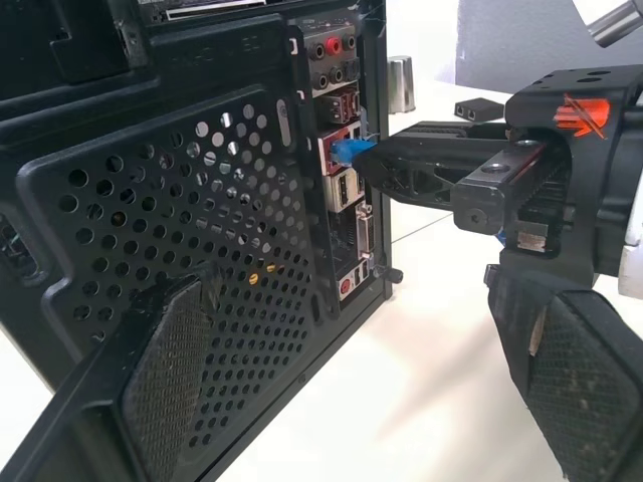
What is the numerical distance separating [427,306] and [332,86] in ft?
0.545

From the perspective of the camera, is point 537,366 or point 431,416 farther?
point 431,416

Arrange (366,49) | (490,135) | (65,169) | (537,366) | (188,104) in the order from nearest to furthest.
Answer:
(537,366), (65,169), (188,104), (490,135), (366,49)

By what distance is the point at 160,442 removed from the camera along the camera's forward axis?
2.58 inches

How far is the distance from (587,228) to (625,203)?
1.1cm

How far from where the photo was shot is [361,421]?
20.8 centimetres

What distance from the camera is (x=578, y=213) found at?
11.6 centimetres

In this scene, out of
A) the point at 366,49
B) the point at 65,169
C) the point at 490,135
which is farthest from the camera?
the point at 366,49

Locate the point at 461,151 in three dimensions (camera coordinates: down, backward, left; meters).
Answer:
(-0.032, -0.138, -0.049)

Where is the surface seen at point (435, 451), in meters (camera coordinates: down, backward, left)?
(0.101, -0.189, -0.055)

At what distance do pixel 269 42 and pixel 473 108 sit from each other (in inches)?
19.76

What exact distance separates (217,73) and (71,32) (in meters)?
0.044

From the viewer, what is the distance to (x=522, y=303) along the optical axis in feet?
0.267

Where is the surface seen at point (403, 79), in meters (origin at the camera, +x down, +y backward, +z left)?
(-0.250, -0.610, -0.125)

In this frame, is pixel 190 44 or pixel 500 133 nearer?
pixel 190 44

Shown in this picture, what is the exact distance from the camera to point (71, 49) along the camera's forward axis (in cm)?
9.7

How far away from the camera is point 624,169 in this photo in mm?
109

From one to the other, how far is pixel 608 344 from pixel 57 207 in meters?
0.125

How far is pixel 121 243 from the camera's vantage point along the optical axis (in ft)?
0.396

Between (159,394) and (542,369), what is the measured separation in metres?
0.070

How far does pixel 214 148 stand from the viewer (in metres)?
0.138

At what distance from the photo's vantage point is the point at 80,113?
103mm

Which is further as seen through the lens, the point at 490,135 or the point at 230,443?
the point at 230,443
